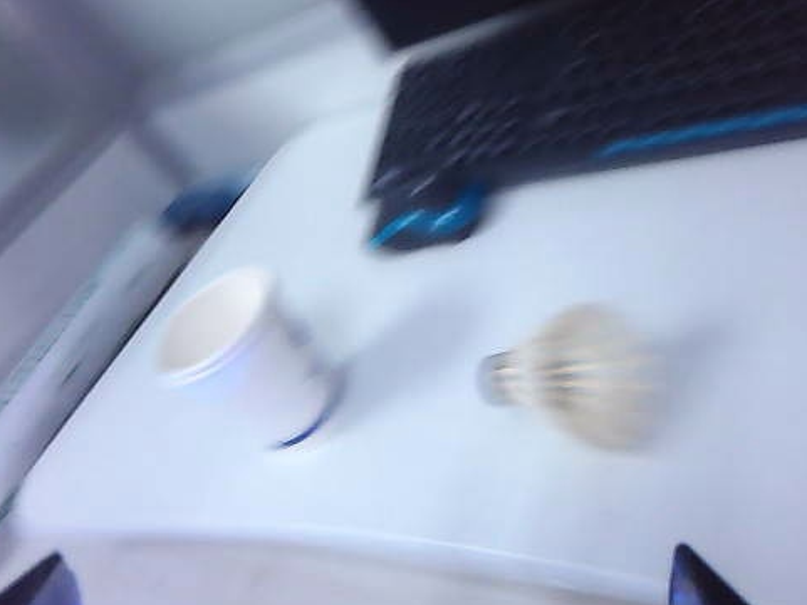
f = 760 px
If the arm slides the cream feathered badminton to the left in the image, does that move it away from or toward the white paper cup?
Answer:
toward
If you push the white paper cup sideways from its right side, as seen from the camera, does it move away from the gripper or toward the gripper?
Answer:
away from the gripper
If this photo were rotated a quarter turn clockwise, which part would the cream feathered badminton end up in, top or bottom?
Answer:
bottom
